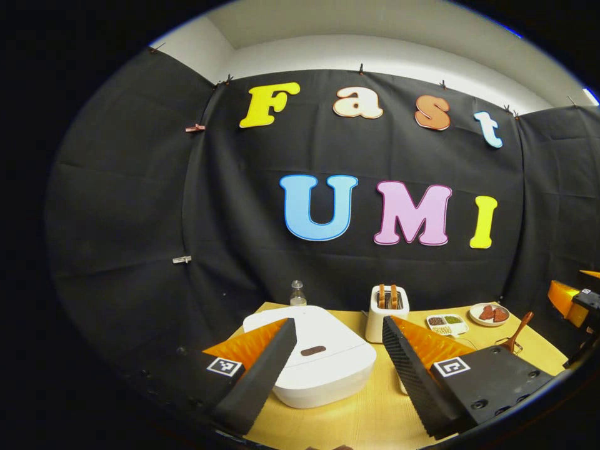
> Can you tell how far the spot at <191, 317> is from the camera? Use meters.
0.810
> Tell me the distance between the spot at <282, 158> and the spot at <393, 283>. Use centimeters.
78.8
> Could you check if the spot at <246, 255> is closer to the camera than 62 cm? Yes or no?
no
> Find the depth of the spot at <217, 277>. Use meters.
0.898
